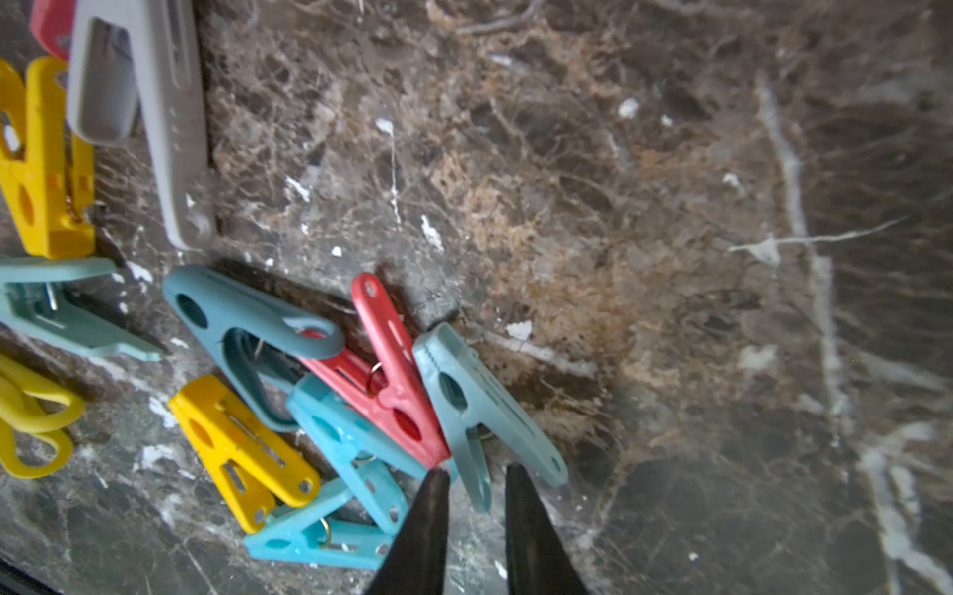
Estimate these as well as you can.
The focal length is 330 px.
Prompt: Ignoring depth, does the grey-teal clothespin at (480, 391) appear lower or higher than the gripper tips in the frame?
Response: In the frame, the grey-teal clothespin at (480, 391) appears higher than the gripper tips.

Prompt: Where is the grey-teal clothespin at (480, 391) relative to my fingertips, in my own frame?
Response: The move is 1 mm right, 26 mm up and 8 mm forward.

